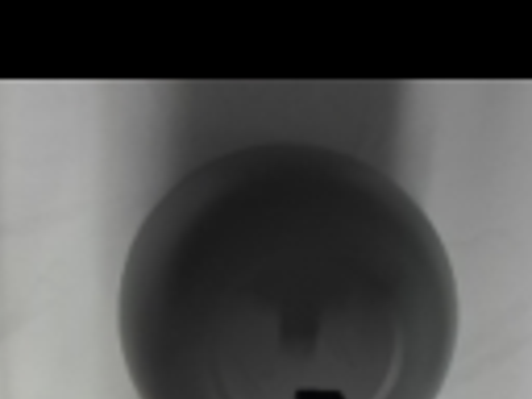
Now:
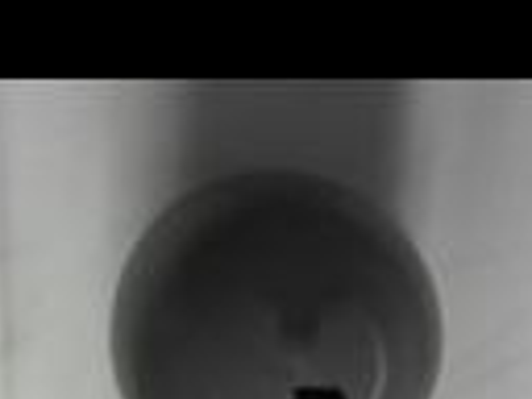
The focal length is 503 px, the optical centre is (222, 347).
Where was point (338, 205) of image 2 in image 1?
[353, 180]
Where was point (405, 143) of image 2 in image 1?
[419, 118]
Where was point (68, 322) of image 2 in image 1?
[74, 301]
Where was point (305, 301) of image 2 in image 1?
[319, 278]
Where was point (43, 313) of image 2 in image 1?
[49, 293]
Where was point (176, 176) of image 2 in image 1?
[185, 151]
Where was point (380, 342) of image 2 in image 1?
[395, 321]
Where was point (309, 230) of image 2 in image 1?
[324, 205]
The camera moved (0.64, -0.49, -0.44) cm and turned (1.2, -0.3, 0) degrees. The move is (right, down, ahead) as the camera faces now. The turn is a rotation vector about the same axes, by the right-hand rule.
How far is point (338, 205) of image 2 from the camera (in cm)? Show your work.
Same point in image 1: (353, 180)
Lens distortion: small
Corrected for the turn = (353, 180) rotated by (-1.2, 0.3, 0) degrees = (355, 191)
Disparity in x = 355 − 338 = 17 px
Pixels from centre = 355 − 222 = 133 px
Depth = (focal length × move right − pixels from centre × move ahead) ÷ disparity = (503 × 0.64 − 133 × (-0.44)) ÷ 17 = (321.92 − (-58.52)) ÷ 17 = 380.44 ÷ 17 = 22.4 cm
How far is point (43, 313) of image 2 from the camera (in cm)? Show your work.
Same point in image 1: (49, 293)
Lens distortion: small
Corrected for the turn = (49, 293) rotated by (-1.2, 0.3, 0) degrees = (52, 304)
Disparity in x = 52 − 43 = 9 px, too small to triangulate
Depth by eye ≈ 27.0 cm
